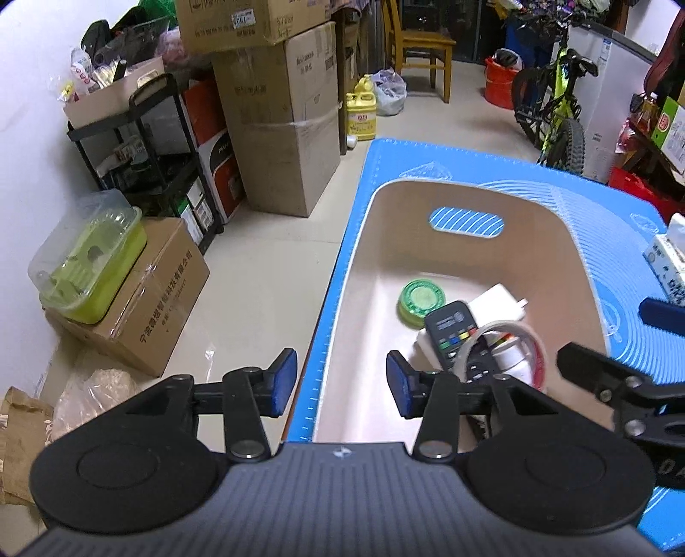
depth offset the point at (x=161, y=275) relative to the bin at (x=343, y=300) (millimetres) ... 522
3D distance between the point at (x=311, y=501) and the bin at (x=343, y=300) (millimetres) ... 171
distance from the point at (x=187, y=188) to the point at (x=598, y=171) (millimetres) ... 1809
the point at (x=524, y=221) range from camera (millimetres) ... 294
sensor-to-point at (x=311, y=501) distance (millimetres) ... 45
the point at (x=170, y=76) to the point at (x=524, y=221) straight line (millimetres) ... 877
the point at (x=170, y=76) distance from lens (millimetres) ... 629
